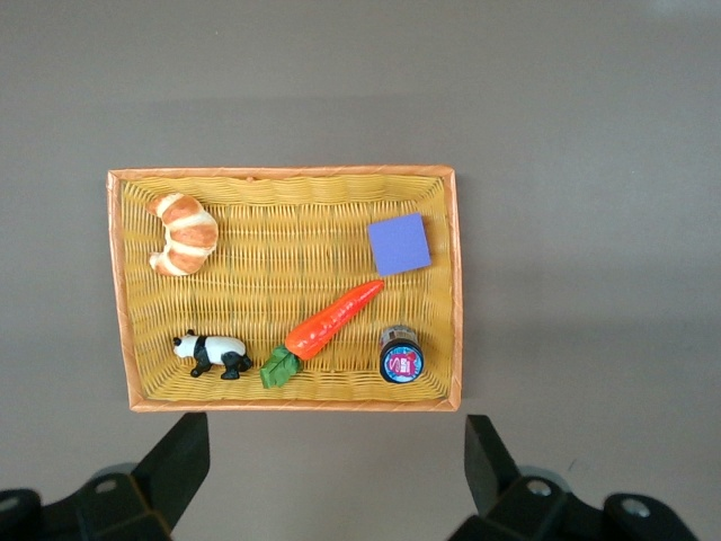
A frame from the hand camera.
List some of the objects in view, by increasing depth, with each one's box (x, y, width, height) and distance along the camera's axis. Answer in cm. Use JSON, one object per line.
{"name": "blue square block", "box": [368, 213, 63, 63], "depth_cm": 49.0}
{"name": "croissant", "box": [146, 193, 73, 83], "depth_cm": 50.5}
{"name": "orange carrot", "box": [285, 280, 99, 81], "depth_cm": 53.0}
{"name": "panda figurine", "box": [172, 329, 80, 51], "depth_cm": 53.7}
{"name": "yellow wicker basket", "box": [107, 166, 356, 245], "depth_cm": 55.4}

